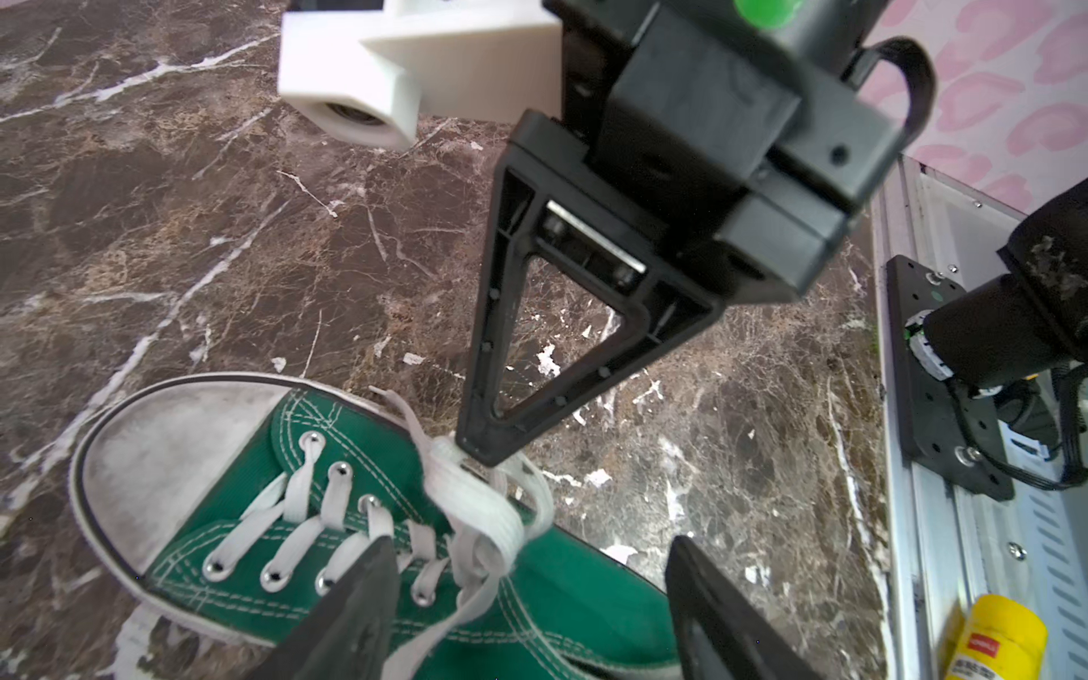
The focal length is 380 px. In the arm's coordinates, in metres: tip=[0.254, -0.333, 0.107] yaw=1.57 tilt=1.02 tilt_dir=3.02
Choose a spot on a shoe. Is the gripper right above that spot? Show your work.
Shoe: at (247, 489)
Spot straight below the gripper: (517, 562)
Error right in the picture ≈ -0.094 m
Error up in the picture ≈ 0.025 m
Picture right, in the arm's axes = (cos(yaw), sin(yaw)) = (cos(1.57), sin(1.57)) = (0.001, 1.000)
Picture up, in the arm's axes = (-sin(yaw), cos(yaw)) = (-1.000, 0.001)
Move = error right · picture right + error up · picture up = -0.094 · (0.001, 1.000) + 0.025 · (-1.000, 0.001) = (-0.025, -0.094) m
Goal = tip + move = (0.254, -0.333) + (-0.025, -0.094) = (0.229, -0.427) m
Length of the move = √((-0.025)² + (-0.094)²) = 0.097 m
Lined up (within 0.02 m)? 0.097 ≥ 0.02, so no
